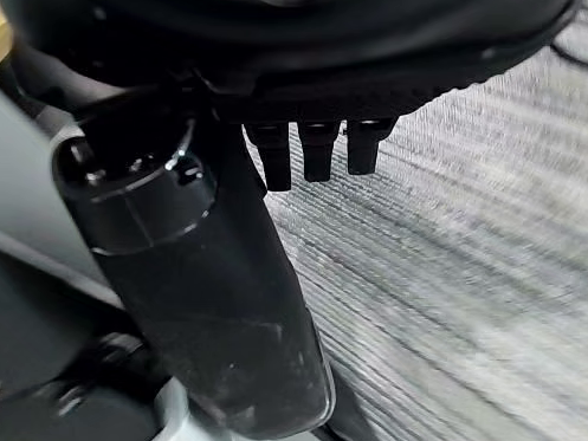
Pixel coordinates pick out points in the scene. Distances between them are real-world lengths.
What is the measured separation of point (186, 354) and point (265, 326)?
21 millimetres

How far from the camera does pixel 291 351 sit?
0.291 feet

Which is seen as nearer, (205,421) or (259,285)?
(259,285)

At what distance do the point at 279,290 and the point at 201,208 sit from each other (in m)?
0.03

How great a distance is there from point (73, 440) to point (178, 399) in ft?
0.11

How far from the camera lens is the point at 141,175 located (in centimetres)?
6.2

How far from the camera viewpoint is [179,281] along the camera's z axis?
0.251 ft

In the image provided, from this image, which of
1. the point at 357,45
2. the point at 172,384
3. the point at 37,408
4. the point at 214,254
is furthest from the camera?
the point at 172,384

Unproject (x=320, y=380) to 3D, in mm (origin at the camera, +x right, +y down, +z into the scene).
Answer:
(7, 47, 108)

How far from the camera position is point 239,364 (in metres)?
0.09

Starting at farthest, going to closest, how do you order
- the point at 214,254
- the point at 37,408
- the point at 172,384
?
the point at 172,384 > the point at 37,408 > the point at 214,254

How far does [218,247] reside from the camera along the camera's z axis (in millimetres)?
76

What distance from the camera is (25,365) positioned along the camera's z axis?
11.0 cm

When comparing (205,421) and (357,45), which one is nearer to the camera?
(357,45)

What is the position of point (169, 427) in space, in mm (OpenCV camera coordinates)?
(-42, 70, 121)

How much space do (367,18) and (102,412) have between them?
0.416 ft

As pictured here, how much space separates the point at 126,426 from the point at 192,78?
4.35 inches

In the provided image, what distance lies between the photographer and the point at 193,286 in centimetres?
7.8

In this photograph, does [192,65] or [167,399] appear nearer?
[192,65]

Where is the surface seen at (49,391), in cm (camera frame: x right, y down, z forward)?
(-7.4, 5.2, 10.5)

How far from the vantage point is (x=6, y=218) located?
145mm

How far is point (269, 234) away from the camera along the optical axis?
0.09 m
